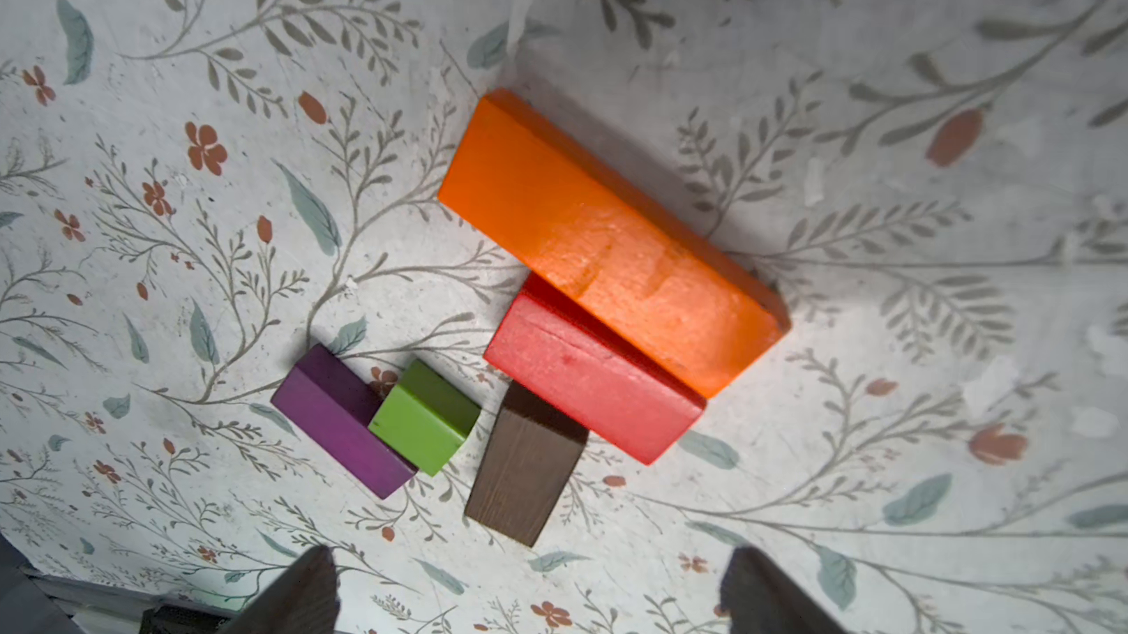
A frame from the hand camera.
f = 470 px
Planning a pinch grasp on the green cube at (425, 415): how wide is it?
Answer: My estimate is 3.0 centimeters.
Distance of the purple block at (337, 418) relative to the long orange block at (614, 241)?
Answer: It's about 12.6 centimeters.
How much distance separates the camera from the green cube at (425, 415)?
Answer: I'd say 16.2 centimeters.
